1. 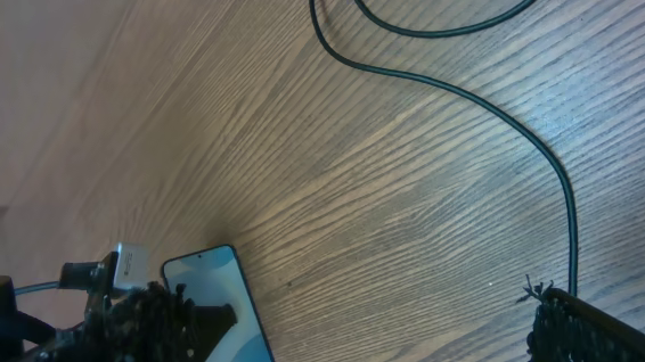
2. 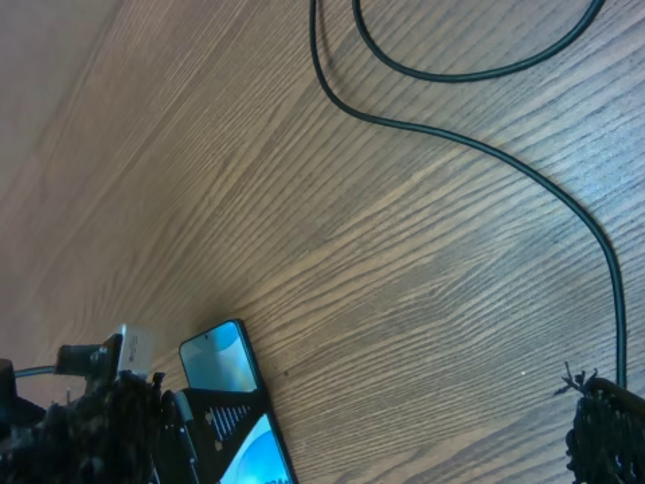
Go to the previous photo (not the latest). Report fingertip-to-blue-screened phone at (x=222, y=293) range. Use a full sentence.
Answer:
The blue-screened phone at (x=222, y=293) lies roughly 32.5 centimeters from the fingertips.
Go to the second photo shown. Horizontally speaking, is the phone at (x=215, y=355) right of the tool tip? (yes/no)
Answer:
No.
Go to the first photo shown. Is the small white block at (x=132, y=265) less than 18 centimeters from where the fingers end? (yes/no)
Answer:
No.
